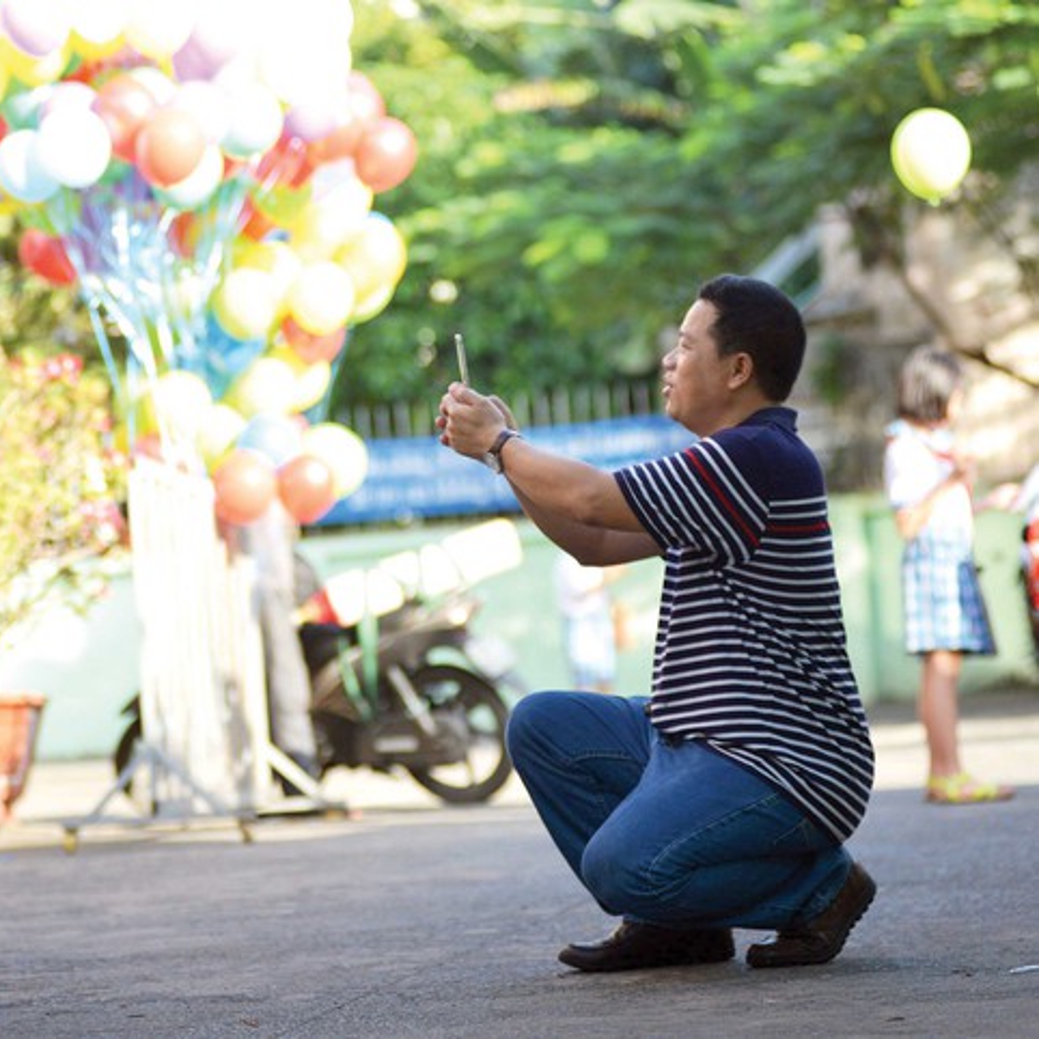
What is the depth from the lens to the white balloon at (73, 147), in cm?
964.1
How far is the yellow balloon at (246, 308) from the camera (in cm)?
1027.3
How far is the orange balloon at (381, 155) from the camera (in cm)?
1070.3
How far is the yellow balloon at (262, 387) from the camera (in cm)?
1060.9
